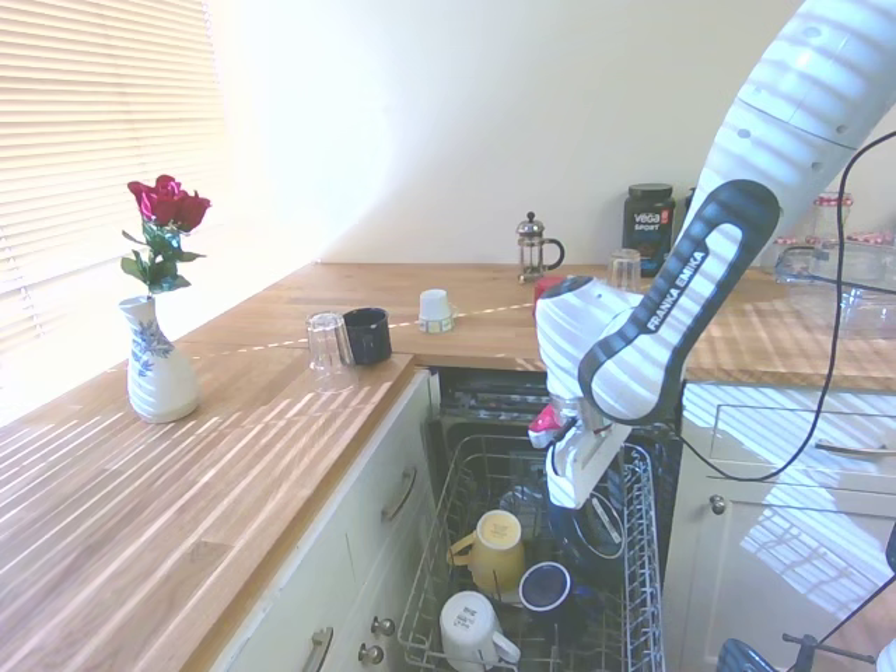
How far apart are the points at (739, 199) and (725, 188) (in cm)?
1.7
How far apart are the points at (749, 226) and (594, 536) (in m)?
0.452
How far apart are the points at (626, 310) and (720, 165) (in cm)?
18.7
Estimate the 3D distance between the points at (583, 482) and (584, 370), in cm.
18.2
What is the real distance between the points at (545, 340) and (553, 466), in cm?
14.8
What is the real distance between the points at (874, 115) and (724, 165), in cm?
10.9
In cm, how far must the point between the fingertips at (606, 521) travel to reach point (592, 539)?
4.8
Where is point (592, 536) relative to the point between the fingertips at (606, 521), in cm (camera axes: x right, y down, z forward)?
-3.0, 0.7, -4.0
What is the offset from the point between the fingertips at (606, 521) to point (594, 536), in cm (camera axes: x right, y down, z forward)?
-2.9, 0.6, -4.2
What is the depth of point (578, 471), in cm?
66.3
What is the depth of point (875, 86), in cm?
41.9
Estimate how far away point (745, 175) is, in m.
0.466
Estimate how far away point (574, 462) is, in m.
0.654
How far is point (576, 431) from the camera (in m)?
0.685
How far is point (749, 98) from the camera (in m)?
0.465
